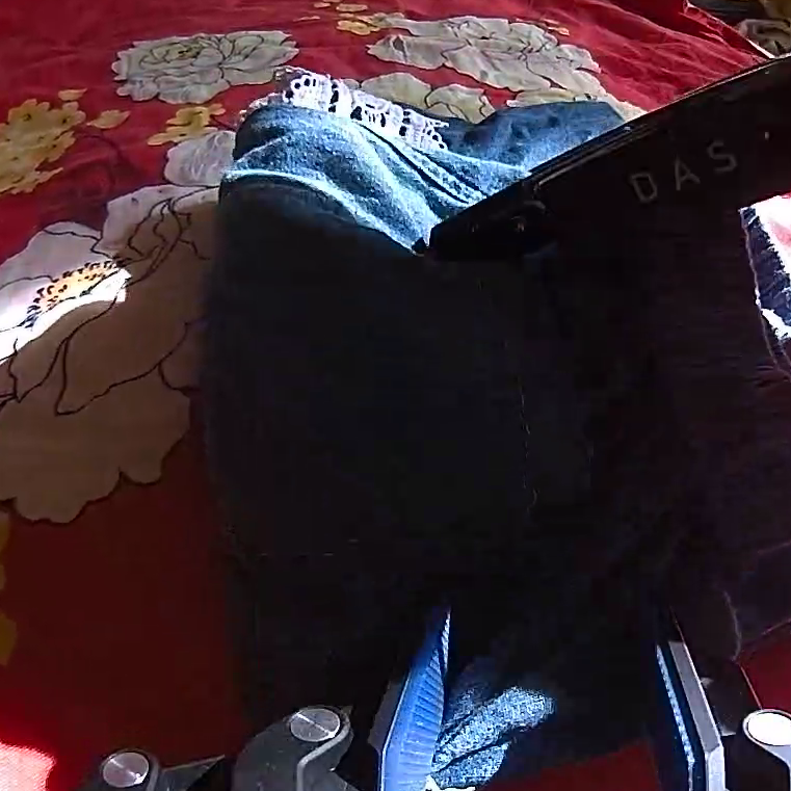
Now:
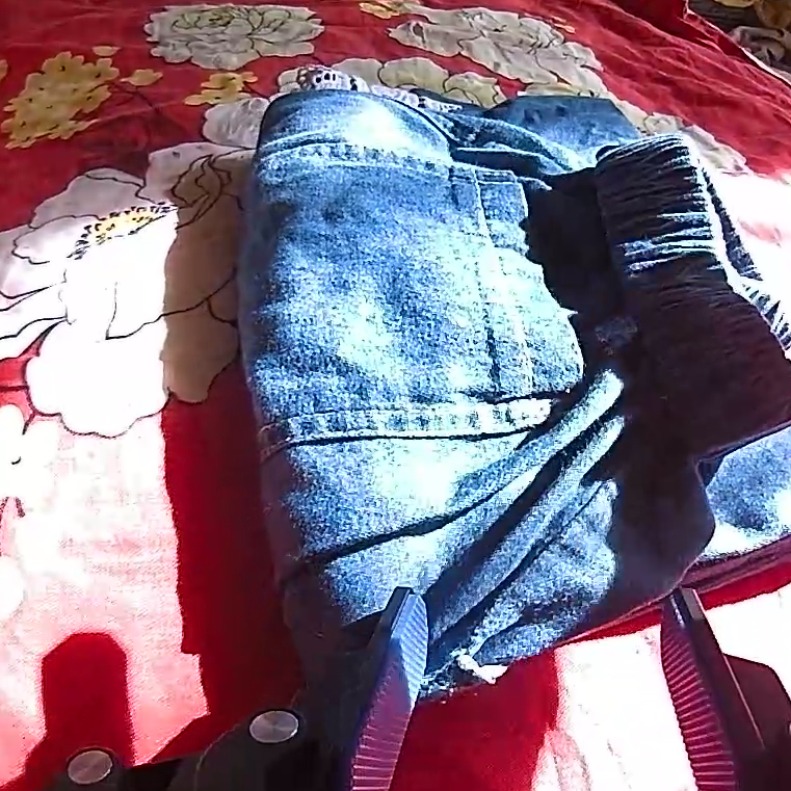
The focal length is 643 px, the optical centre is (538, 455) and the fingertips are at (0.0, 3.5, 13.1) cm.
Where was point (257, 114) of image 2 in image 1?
[222, 150]
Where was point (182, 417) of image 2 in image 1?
[135, 498]
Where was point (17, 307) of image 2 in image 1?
out of view
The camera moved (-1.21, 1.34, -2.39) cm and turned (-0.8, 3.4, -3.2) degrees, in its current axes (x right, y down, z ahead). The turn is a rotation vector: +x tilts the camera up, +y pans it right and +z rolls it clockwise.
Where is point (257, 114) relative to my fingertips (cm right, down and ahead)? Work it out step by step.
Match in image 1: (222, 150)
Lens distortion: significant, but it mostly cancels in the depth
With the camera's turn undone = (222, 150) rotated by (0.8, -3.4, 3.2) degrees = (189, 110)
Disparity in x = 189 - 257 = -68 px
Pixels from centre = 189 - 538 = -349 px
Depth = (focal length * move right - pixels from centre * move ahead) / disparity = (643 * (-1.21) - (-349) * (-2.39)) / (-68) = (-778.03 - 834.11) / (-68) = -1612.14 / (-68) = 23.7 cm
Right of the camera ≈ -12.5 cm
Down from the camera ≈ -15.1 cm
From the fingertips = (right, down, depth) - fingertips = (-12.5, -15.1, 23.7) - (0.0, 3.5, 13.1) = (-12.5, -18.6, 10.6) cm
If I closed now, would that point be between the fingertips? no
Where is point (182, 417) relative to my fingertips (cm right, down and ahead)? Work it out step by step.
Match in image 1: (135, 498)
Lens distortion: too large to triangulate
Depth by eye ≈ 15.3 cm
Right of the camera ≈ -9.5 cm
Down from the camera ≈ -1.0 cm
From the fingertips = (right, down, depth) - fingertips = (-9.5, -1.0, 15.3) - (0.0, 3.5, 13.1) = (-9.5, -4.5, 2.2) cm
If I closed now, would that point be between the fingertips? no
